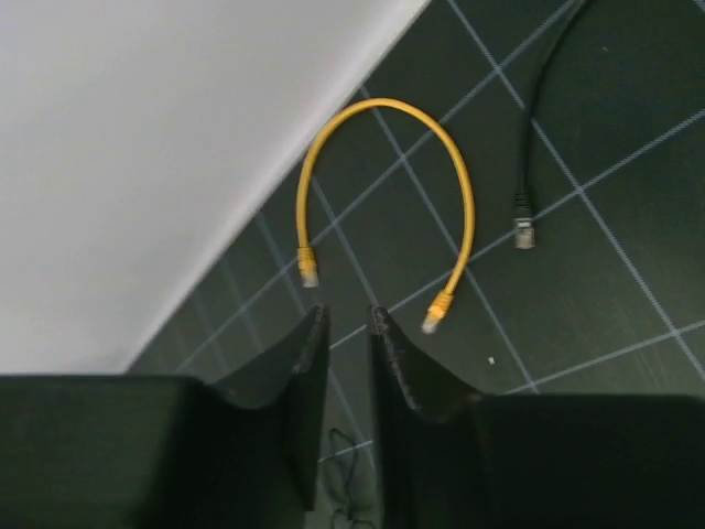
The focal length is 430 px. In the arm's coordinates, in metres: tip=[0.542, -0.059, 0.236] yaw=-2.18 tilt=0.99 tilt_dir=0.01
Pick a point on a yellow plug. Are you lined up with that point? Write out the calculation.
Yellow plug: at (438, 308)
Where the gripper would land, going straight down: (548, 261)
Gap right in the picture ≈ -0.085 m
Gap up in the picture ≈ -0.046 m
Picture right, in the arm's axes = (cos(yaw), sin(yaw)) = (cos(-2.18), sin(-2.18)) = (-0.572, -0.820)
Picture up, in the arm's axes = (-sin(yaw), cos(yaw)) = (0.820, -0.572)
Move = gap right × picture right + gap up × picture up = -0.085 × (-0.572, -0.820) + (-0.046) × (0.820, -0.572) = (0.011, 0.096) m
Target = tip + move = (0.542, -0.059) + (0.011, 0.096) = (0.553, 0.037) m
Distance to move = √(0.011² + 0.096²) = 0.097 m
Lined up (within 0.02 m)? 0.097 ≥ 0.02, so no
